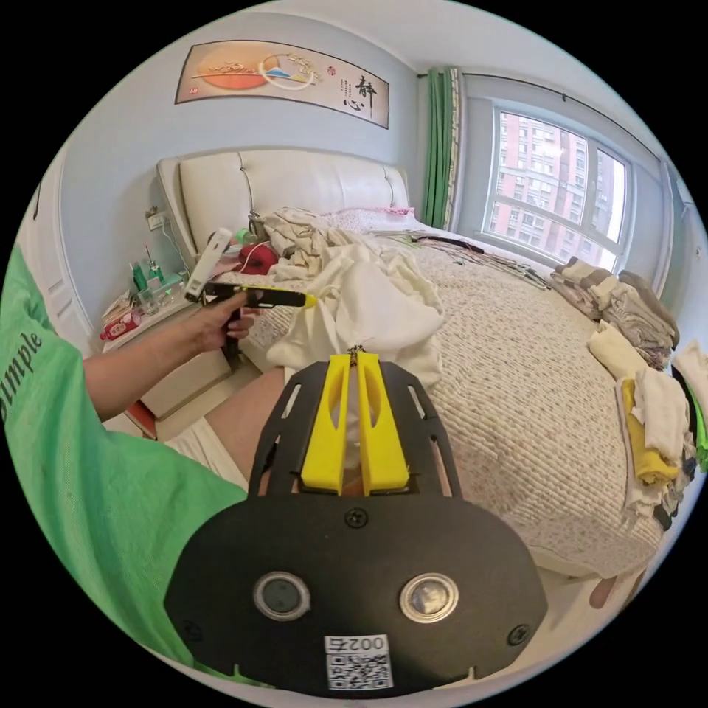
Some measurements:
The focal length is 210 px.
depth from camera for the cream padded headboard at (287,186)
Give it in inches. Approximately 38 in
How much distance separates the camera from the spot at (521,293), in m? Approximately 0.69 m
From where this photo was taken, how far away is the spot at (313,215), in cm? Approximately 76 cm
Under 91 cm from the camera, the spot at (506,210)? No
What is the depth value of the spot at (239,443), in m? Approximately 0.28 m
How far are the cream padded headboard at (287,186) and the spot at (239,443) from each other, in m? Approximately 1.38 m
